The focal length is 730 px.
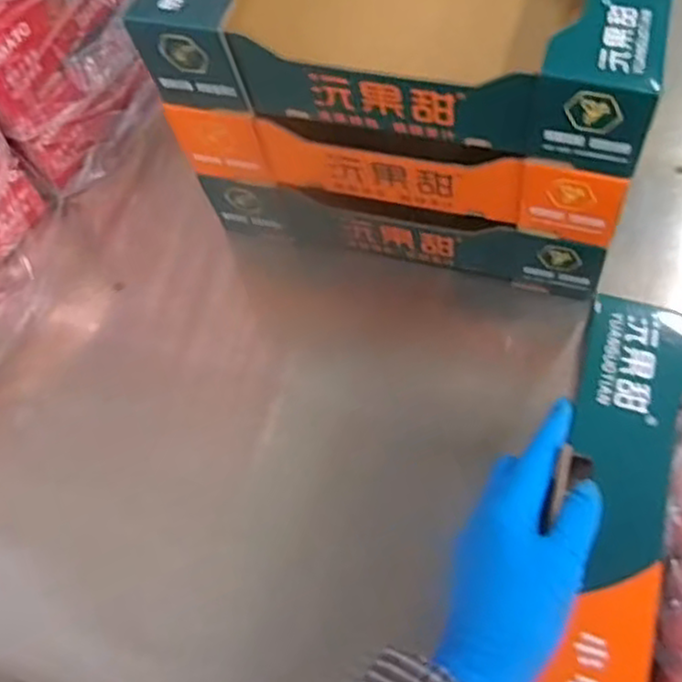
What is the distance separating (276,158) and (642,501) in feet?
1.39

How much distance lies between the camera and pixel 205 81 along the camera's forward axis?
23.04 inches

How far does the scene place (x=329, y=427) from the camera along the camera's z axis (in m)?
0.71

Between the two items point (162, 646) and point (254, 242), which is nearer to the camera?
point (162, 646)

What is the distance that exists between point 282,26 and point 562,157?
296mm

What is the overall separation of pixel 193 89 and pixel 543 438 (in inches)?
15.57

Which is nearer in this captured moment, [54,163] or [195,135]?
[195,135]

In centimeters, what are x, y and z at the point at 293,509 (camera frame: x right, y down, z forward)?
(-4.0, 14.7, 67.3)

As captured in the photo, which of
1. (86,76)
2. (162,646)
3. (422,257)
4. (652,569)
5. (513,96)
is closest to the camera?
(652,569)

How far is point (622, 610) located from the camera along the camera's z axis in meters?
0.38

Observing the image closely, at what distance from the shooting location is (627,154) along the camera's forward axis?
1.642ft

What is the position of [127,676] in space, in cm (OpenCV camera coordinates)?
(-15.7, 25.1, 59.9)

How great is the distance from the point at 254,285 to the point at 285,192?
118mm

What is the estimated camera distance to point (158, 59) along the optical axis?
57.7 cm

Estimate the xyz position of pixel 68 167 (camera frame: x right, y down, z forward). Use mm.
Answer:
(-299, -195, 838)

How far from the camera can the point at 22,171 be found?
0.79 metres

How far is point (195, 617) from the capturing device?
0.63 metres

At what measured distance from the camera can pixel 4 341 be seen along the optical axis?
78.1cm

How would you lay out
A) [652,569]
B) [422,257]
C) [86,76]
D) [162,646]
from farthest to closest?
[86,76]
[422,257]
[162,646]
[652,569]

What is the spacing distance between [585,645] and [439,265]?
42.0cm

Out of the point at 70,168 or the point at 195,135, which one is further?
the point at 70,168

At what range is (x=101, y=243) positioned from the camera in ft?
3.11

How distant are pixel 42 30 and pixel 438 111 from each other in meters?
0.45
